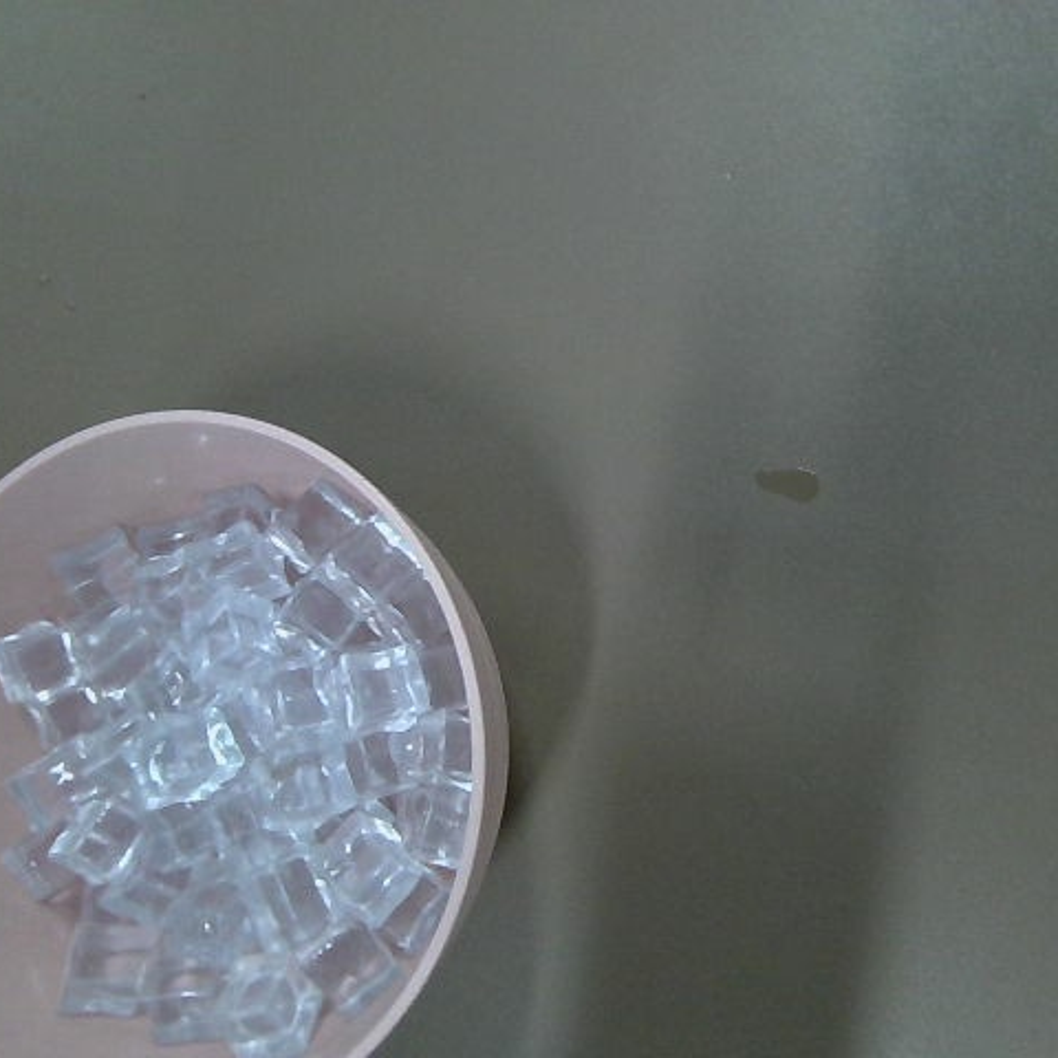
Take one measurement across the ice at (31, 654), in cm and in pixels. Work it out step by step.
Actual size ≈ 2.5 cm
Edges: (22, 629), (49, 699)
Size in the image = √((49 - 22)² + (699 - 629)²) = 75 px
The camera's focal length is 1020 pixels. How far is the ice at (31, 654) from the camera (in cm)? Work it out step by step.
Distance from the camera = focal length · actual size / size in the image = 1020 · 2.5 / 75 = 34.0 cm
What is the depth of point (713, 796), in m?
0.34
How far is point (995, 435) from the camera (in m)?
0.34
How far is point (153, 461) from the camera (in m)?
0.32
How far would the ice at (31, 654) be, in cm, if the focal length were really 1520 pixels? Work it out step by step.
Distance from the camera = focal length · actual size / size in the image = 1520 · 2.5 / 75 = 50.7 cm
